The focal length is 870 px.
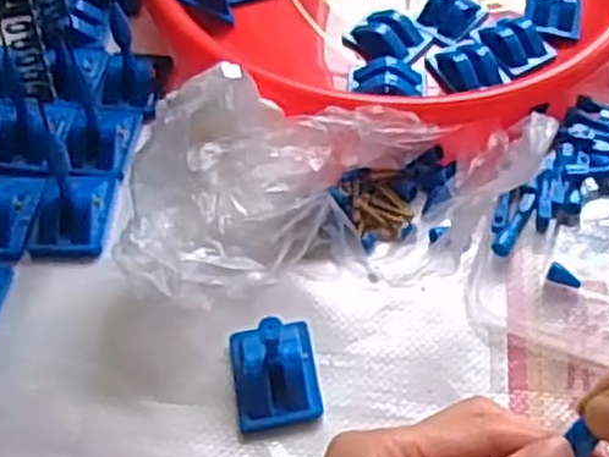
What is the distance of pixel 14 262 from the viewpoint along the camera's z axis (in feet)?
1.39

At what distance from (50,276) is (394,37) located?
8.64 inches

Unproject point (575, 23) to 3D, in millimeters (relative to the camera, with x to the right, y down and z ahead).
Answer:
(163, -123, 502)

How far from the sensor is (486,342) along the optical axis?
38.9 cm

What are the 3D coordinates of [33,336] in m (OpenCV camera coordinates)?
(-0.114, 0.045, 0.400)

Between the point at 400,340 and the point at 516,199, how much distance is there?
0.300ft

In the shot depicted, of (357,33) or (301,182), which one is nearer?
(301,182)

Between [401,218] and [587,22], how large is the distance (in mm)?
190

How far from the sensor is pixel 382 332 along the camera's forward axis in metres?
0.40

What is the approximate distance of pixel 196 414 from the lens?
1.236ft

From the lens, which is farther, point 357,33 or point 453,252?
point 357,33

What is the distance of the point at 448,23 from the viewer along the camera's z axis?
505mm

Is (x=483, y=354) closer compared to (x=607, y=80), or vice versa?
(x=483, y=354)

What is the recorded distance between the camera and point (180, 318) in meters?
0.40

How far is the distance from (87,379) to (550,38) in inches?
12.37

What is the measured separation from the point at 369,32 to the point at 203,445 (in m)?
0.25

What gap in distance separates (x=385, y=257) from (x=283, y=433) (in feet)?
0.32

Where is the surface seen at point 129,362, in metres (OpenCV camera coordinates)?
(-0.073, 0.055, 0.391)

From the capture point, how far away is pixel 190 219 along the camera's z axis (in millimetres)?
397

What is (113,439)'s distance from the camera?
14.62 inches

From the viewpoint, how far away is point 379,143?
0.42m
